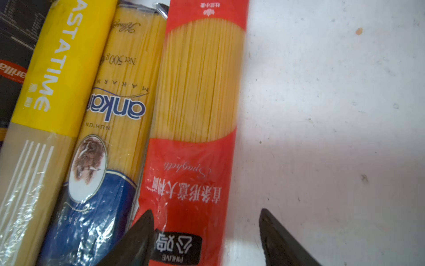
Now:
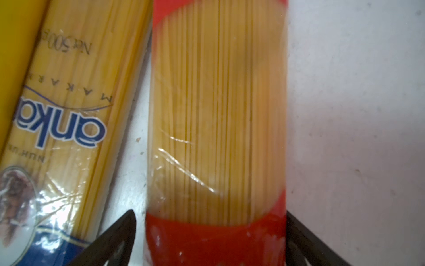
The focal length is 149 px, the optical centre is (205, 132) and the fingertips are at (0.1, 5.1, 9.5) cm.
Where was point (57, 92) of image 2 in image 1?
[116, 87]
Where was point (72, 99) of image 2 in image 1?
[125, 91]
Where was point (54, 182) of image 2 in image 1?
[115, 141]
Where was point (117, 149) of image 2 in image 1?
[151, 121]
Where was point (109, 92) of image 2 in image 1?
[146, 85]
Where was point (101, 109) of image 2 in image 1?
[142, 96]
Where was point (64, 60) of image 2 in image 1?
[119, 69]
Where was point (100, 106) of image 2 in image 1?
[142, 94]
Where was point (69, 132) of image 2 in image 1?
[124, 110]
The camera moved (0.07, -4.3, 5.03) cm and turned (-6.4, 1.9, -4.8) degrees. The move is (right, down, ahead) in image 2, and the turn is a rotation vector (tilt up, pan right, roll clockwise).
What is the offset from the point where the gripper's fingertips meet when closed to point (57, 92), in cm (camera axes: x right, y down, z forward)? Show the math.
In image 1: (116, 87)
Lens distortion: small
Without the rotation = (116, 87) rotated by (6.4, -1.9, 4.8) degrees = (110, 59)
Parallax in x = 110 − 57 = 53 px
Pixels from centre = 110 − 205 = -95 px
Depth = (focal length × move right − pixels from centre × move ahead) / parallax = (149 × 0.07 − (-95) × 5.03) / 53 = (10.43 − (-477.85)) / 53 = 488.28 / 53 = 9.2 cm
Right of the camera = (x − centre x) × depth / focal length = (57 − 205) × 9.2 / 149 = -9.1 cm
Down from the camera = (y − centre y) × depth / focal length = (92 − 132) × 9.2 / 149 = -2.5 cm
Offset = (right, down, depth) − fingertips = (-9.1, -2.5, 9.2) − (0.1, 5.1, 9.5) = (-9.2, -7.6, -0.3) cm
Is that point where the fingertips would close? no
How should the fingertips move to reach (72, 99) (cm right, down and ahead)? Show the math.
In image 1: (125, 91)
Lens distortion: small
Without the rotation = (125, 91) rotated by (6.4, -1.9, 4.8) degrees = (120, 64)
Parallax in x = 120 − 72 = 48 px
Pixels from centre = 120 − 205 = -85 px
Depth = (focal length × move right − pixels from centre × move ahead) / parallax = (149 × 0.07 − (-85) × 5.03) / 48 = (10.43 − (-427.55)) / 48 = 437.98 / 48 = 9.1 cm
Right of the camera = (x − centre x) × depth / focal length = (72 − 205) × 9.1 / 149 = -8.1 cm
Down from the camera = (y − centre y) × depth / focal length = (99 − 132) × 9.1 / 149 = -2.0 cm
Offset = (right, down, depth) − fingertips = (-8.1, -2.0, 9.1) − (0.1, 5.1, 9.5) = (-8.2, -7.1, -0.4) cm
Is that point where the fingertips would close? no
